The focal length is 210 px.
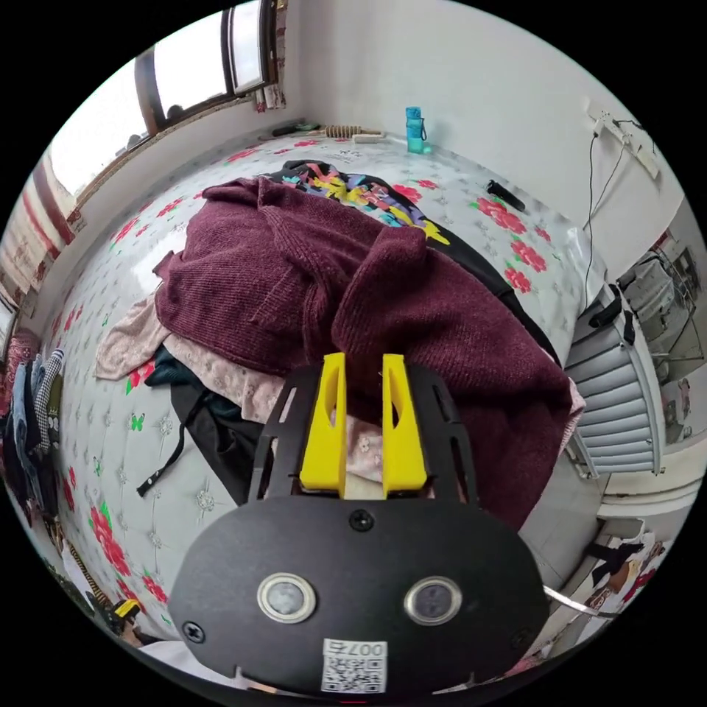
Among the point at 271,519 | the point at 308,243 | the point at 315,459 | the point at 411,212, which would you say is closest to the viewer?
the point at 271,519

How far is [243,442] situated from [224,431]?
3.1 centimetres

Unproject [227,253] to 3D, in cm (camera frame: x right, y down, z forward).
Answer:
(-14.9, -12.5, 20.2)

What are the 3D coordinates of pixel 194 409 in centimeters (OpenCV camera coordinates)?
(-21.5, 6.9, 22.9)

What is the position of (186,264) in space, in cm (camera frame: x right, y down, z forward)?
(-23.4, -13.4, 21.9)

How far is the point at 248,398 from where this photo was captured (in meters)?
0.20

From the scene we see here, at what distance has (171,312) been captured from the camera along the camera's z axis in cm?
23.1

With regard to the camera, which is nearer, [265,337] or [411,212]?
[265,337]

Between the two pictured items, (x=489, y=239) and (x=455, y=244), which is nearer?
(x=455, y=244)

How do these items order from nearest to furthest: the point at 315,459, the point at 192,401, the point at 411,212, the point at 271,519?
the point at 271,519, the point at 315,459, the point at 192,401, the point at 411,212

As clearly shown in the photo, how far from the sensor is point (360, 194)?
0.33 meters

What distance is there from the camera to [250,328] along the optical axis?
0.604ft

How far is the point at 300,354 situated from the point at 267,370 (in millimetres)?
38

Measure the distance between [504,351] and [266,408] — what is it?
22.8 cm

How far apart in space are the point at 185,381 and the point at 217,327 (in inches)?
5.47

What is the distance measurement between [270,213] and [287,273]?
10.1 centimetres

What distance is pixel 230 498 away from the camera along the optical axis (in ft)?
0.69

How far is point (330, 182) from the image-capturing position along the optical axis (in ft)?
1.07

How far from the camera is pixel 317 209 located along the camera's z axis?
243mm

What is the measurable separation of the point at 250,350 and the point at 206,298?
0.09 metres

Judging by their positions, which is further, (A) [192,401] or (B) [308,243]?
(A) [192,401]

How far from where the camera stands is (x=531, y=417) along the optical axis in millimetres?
154

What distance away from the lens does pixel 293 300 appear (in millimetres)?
176
